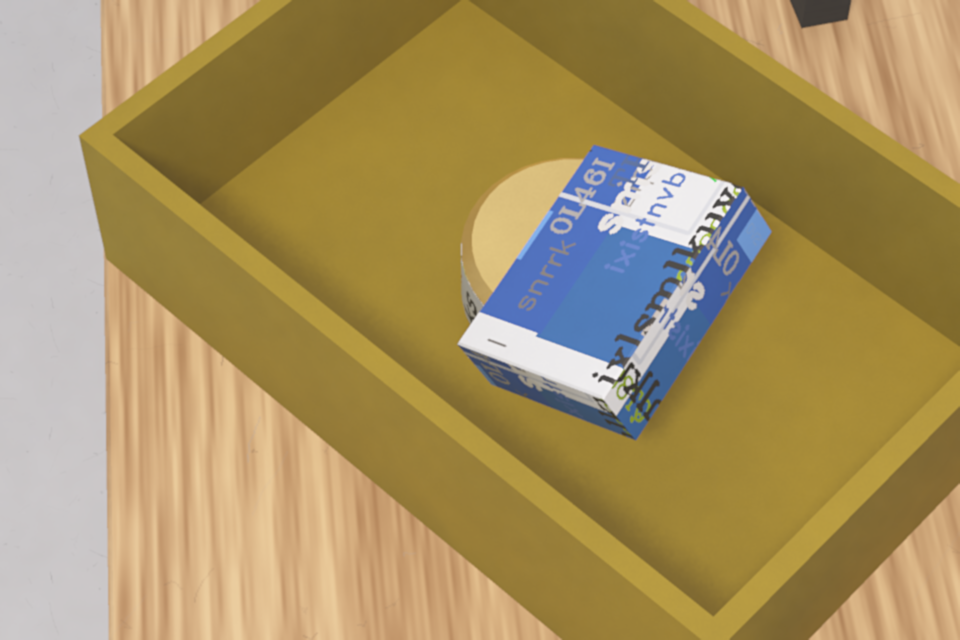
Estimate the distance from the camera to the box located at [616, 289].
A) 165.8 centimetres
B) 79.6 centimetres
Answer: B)
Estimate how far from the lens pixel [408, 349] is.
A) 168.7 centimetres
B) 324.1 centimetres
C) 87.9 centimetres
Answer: C)
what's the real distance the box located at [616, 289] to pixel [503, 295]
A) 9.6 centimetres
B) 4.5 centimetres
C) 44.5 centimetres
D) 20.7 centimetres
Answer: B)
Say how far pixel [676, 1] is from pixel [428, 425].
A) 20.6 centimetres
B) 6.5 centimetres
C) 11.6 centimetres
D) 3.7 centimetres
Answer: A)
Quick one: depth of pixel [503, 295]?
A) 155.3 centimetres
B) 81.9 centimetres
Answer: B)
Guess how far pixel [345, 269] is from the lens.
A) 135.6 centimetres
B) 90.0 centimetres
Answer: B)
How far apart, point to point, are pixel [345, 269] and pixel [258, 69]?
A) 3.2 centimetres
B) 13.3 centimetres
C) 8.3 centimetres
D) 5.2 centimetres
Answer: C)
